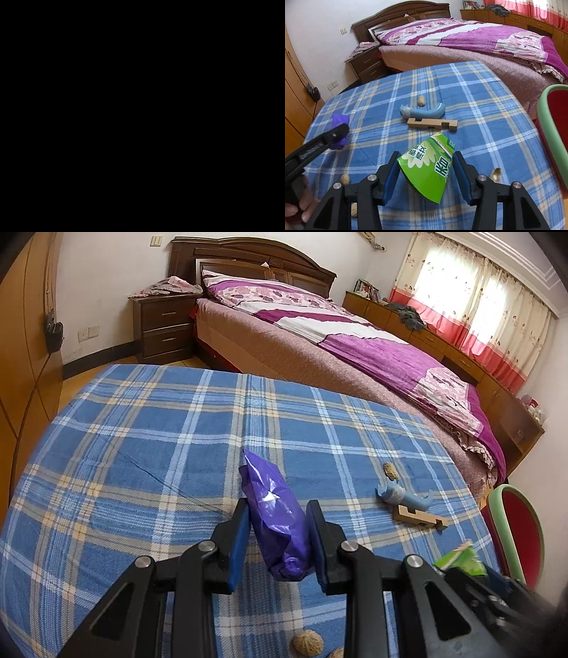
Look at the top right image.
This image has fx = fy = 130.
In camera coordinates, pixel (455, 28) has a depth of 120.0 cm.
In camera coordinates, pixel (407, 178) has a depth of 8.6 cm.
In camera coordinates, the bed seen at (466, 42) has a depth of 67.0 cm.
